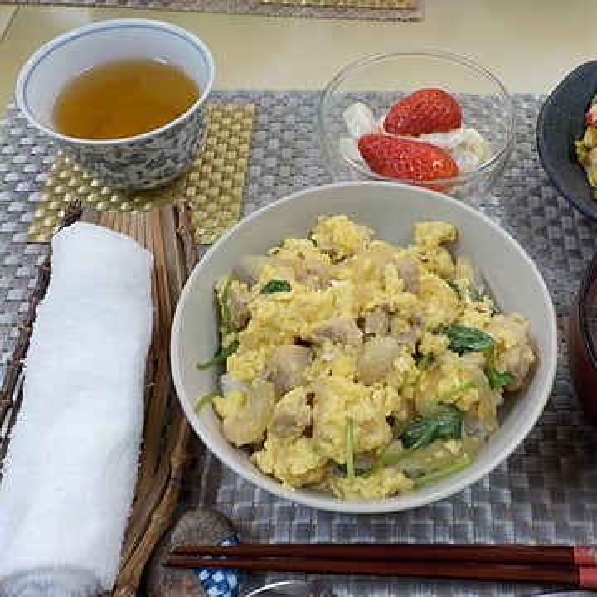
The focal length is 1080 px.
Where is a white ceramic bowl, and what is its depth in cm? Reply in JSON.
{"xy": [393, 229], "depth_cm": 46.1}
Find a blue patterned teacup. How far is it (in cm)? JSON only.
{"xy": [130, 150], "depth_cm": 47.8}
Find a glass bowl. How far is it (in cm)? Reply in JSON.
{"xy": [403, 82], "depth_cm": 57.5}
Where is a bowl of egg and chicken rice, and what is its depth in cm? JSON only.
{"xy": [364, 345], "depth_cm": 40.6}
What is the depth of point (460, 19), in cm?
65.4
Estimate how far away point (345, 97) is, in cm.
55.5
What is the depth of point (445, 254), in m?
0.45
